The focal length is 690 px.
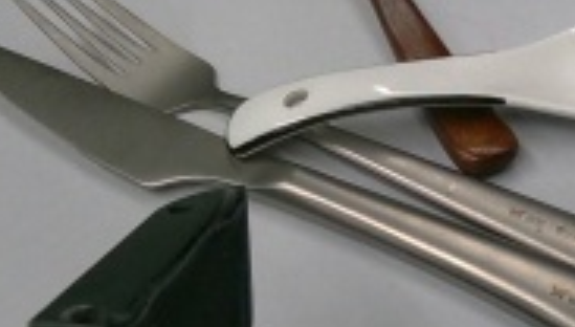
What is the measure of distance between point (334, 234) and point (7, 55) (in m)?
0.123

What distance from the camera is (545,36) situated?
179 mm

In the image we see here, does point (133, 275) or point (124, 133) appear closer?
point (133, 275)

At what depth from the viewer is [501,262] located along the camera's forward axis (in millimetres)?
135

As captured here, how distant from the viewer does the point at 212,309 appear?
0.081 m

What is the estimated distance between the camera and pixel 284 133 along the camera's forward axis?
0.534 feet

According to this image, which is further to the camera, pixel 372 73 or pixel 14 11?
pixel 14 11

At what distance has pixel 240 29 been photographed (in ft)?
0.704

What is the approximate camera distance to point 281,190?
0.163m

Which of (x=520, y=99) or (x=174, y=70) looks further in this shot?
(x=174, y=70)

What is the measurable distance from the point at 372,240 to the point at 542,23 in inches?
3.27

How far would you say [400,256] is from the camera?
147 millimetres

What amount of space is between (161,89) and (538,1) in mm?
110

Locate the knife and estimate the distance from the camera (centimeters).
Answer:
(400,227), 14.7 centimeters

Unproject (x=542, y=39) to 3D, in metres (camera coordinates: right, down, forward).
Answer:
(0.069, -0.034, 0.178)

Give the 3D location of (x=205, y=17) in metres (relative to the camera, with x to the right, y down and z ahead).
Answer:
(-0.024, -0.046, 0.224)

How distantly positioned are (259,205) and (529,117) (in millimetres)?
69

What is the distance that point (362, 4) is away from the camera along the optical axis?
0.683 feet
